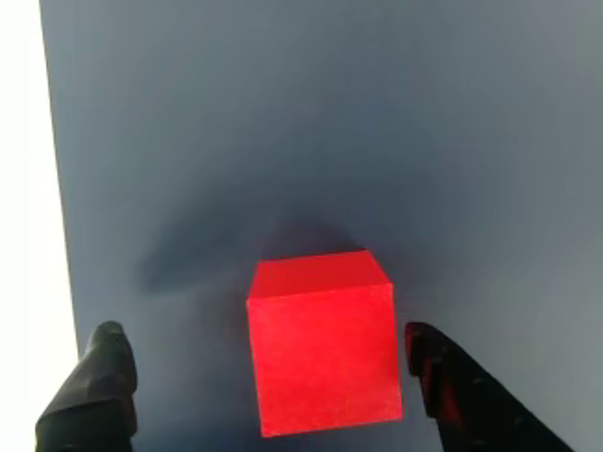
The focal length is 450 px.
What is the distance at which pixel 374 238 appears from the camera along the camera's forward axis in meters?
0.170

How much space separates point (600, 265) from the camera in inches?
6.65

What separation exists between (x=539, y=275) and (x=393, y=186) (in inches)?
2.57

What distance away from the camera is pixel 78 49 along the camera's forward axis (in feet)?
0.535

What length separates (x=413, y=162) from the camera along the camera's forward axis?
0.166m

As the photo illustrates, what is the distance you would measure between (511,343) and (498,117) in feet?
0.281

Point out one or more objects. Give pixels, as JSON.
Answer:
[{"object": "cube", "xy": [324, 347]}]

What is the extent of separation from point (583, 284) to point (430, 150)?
3.07 inches

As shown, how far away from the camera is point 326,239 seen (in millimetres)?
170

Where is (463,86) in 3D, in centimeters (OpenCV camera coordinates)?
(6.0, -5.1, 16.1)

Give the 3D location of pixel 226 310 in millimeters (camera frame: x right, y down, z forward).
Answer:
(-28, 31, 175)

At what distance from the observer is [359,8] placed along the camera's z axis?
159mm

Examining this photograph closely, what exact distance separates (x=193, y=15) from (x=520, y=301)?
6.33 inches

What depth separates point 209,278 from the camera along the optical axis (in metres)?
0.173

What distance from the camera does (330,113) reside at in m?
0.164
